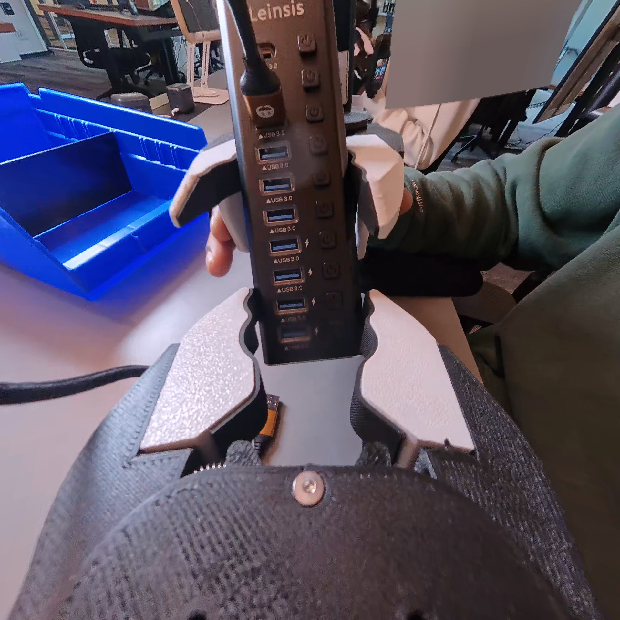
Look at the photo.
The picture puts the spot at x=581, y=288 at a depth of 216 millimetres.
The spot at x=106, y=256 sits 229 millimetres from the camera.
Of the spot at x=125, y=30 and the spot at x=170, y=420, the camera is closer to the spot at x=170, y=420.
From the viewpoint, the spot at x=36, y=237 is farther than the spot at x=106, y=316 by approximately 56 millimetres.
